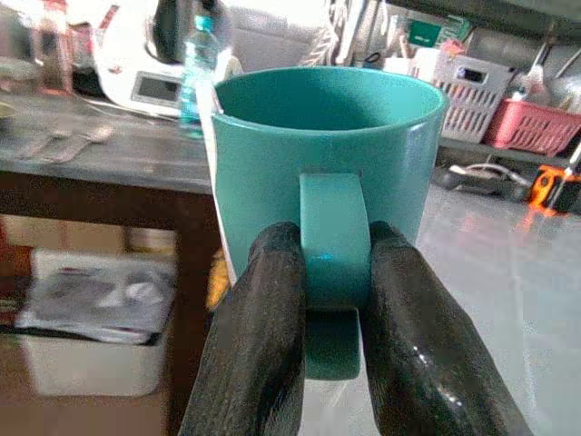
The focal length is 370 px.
From this vantage point, how far off is point (430, 142)? Answer in centimetres. Reply in plain English. The depth is 10.5 cm.
From this vantage point, how far off is point (562, 299)? Answer in centimetres. Reply in plain English. The depth is 39.7 cm.
From this vantage point, how far off is point (76, 42)? Answer in centimetres. Reply in plain English. The depth is 96.4 cm.
From this vantage point, how far off is point (324, 194)? Answer in centimetres. Reply in plain English. The depth is 8.5 cm.
